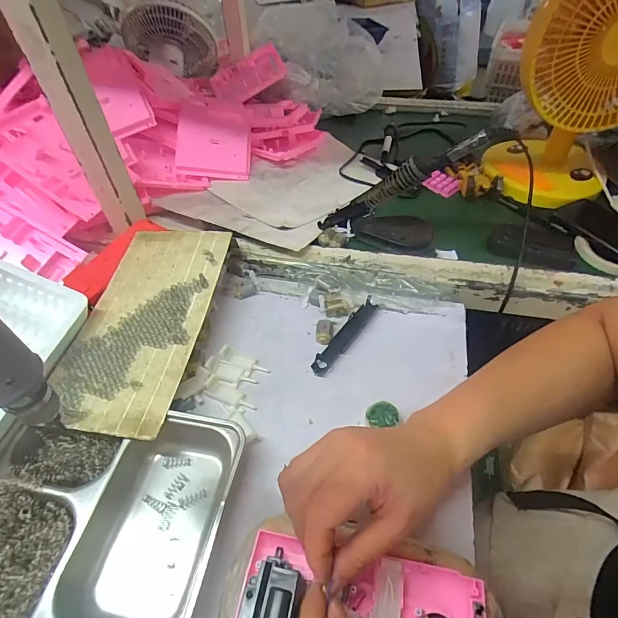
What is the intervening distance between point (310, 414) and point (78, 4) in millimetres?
1406

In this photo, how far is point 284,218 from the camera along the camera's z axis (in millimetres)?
591

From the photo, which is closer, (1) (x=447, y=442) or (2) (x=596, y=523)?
(1) (x=447, y=442)

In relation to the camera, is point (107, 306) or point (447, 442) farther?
point (107, 306)

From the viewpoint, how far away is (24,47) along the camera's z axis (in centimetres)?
38.0

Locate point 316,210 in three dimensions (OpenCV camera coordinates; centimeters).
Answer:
(1.3, -15.7, 61.3)

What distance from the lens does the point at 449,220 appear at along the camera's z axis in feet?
1.97

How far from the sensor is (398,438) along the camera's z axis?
25.8 centimetres

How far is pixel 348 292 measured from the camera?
50.6 centimetres

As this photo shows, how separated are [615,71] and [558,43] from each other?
3.75 inches

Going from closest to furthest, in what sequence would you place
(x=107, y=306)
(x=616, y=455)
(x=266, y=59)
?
1. (x=107, y=306)
2. (x=616, y=455)
3. (x=266, y=59)

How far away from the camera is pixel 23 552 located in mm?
296

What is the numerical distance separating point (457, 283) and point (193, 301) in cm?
33.1

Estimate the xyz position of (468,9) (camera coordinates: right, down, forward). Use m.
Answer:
(0.681, -1.277, 1.631)

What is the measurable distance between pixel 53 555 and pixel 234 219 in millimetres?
442

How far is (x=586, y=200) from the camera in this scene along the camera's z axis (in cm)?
59.1

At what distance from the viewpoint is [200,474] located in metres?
0.36

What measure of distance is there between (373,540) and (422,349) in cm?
24.9

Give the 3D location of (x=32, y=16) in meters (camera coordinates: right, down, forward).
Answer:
(-0.261, -0.276, 0.360)

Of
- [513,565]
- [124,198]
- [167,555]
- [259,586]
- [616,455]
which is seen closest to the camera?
[259,586]

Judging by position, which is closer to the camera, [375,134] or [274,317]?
[274,317]

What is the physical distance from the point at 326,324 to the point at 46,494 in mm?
309

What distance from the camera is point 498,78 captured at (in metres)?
2.03
